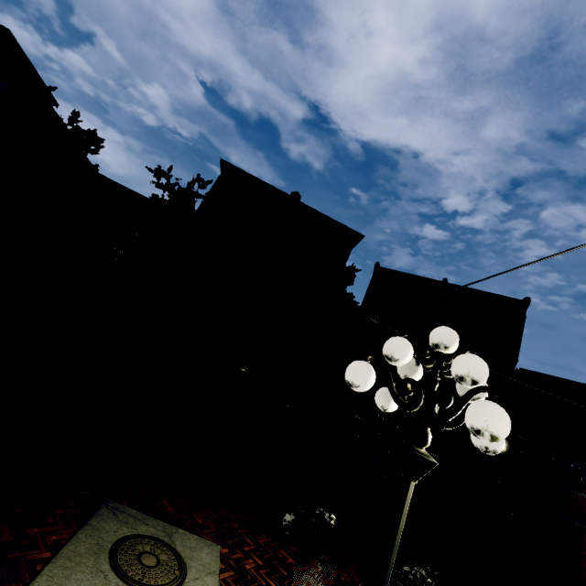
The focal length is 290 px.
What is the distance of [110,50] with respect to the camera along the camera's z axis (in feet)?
261

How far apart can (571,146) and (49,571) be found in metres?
110

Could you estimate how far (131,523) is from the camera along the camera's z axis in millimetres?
4527

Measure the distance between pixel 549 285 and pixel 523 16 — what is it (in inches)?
2667

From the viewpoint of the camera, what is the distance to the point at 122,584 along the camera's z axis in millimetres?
3428

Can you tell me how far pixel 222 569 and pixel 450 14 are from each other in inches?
4503

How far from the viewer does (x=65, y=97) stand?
7881cm

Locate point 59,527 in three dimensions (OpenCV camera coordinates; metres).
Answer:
(-3.06, 3.08, 3.84)

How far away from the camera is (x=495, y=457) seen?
54.9 feet

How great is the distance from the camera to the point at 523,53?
74.9 m

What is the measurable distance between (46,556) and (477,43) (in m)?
114

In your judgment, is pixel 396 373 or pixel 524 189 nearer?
pixel 396 373

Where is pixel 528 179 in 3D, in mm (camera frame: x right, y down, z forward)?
(63570, -30489, 79000)

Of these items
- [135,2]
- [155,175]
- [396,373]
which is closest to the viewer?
[155,175]

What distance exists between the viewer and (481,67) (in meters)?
78.6

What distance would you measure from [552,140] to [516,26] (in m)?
29.9

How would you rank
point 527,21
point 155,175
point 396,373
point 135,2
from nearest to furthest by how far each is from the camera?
point 155,175 → point 396,373 → point 527,21 → point 135,2

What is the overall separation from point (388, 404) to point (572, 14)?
115 m

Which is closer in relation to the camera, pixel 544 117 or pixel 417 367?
pixel 417 367

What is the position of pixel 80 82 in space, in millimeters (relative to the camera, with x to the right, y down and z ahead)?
(-57580, -56837, 79250)

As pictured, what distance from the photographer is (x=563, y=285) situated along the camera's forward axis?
75.4m

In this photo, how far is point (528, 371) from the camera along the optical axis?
57.7 feet
